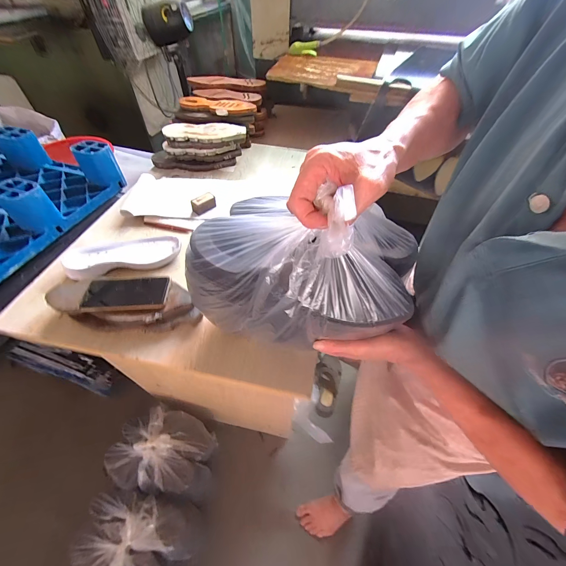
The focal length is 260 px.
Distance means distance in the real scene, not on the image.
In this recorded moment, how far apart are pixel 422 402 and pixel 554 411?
0.763 ft

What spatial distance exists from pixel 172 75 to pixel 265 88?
2.476 feet

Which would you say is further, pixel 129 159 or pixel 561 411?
pixel 129 159

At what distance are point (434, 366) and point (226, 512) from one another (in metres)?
0.945

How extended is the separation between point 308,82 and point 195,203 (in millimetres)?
711

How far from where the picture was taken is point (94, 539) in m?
0.713

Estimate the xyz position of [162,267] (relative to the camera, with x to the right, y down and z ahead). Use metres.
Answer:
(-0.299, -0.038, 0.652)

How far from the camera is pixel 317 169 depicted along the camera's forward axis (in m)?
0.240

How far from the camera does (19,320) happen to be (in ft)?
1.856

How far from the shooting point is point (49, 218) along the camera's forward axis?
2.500 feet

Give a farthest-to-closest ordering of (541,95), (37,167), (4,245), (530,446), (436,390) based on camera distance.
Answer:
(37,167) → (4,245) → (436,390) → (530,446) → (541,95)

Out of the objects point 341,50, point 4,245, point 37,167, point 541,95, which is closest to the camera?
point 541,95

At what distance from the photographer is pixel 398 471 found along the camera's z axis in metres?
0.494

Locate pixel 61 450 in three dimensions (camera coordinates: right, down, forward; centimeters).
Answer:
(-124.8, 94.3, 148.3)

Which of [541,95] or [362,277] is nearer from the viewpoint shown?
[541,95]

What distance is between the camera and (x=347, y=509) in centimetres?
83.1

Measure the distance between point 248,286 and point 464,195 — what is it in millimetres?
258

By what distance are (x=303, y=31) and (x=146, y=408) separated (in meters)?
2.364

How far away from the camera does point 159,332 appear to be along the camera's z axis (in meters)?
0.537

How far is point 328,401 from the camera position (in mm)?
1113

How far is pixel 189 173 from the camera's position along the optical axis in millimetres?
917

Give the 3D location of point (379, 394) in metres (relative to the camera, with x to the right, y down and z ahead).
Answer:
(0.202, 0.233, 0.549)

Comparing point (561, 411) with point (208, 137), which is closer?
point (561, 411)
